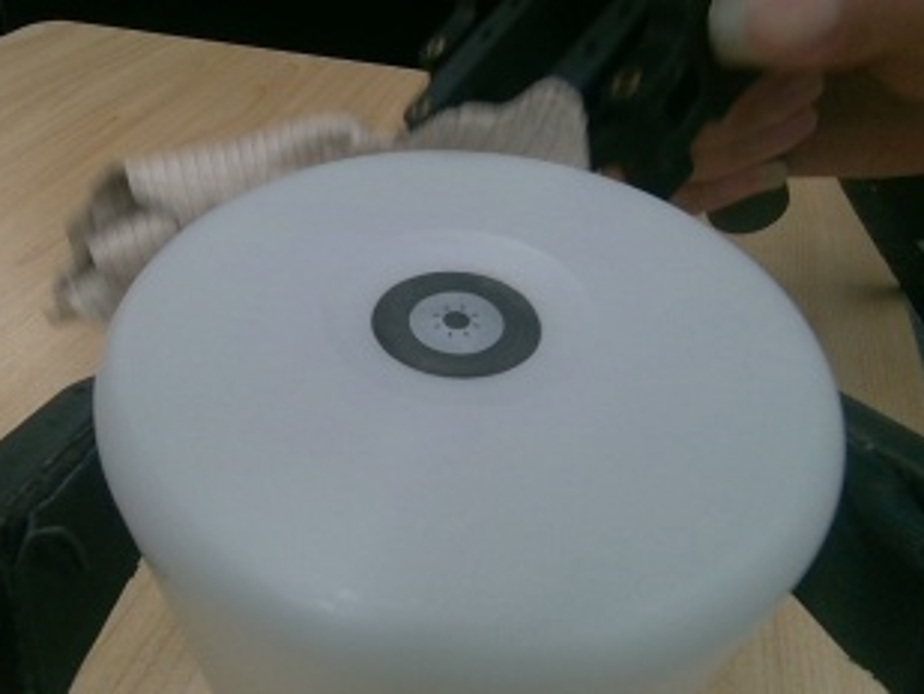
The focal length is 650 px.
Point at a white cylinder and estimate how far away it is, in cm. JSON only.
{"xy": [479, 524], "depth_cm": 5.4}
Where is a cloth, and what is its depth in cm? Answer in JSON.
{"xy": [154, 192], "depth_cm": 12.8}
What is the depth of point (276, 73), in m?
0.442
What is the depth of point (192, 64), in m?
0.454
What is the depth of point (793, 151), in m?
0.189
